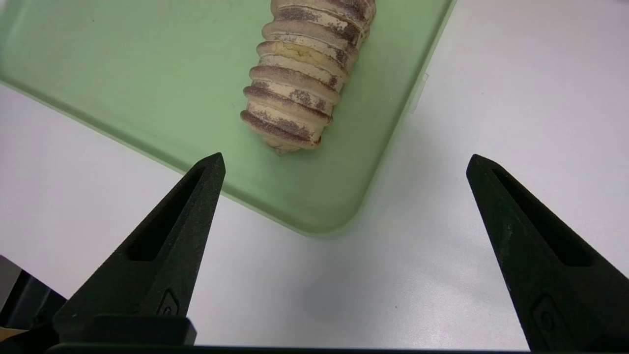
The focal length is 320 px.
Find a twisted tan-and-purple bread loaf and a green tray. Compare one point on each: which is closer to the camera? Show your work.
Twisted tan-and-purple bread loaf: at (315, 35), depth ≈ 20.0 cm
Green tray: at (136, 64), depth ≈ 27.3 cm
Compare the depths: 20.0 < 27.3
Closer to the camera: twisted tan-and-purple bread loaf
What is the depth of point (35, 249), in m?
0.278
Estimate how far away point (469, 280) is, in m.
0.209
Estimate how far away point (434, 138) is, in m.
0.222
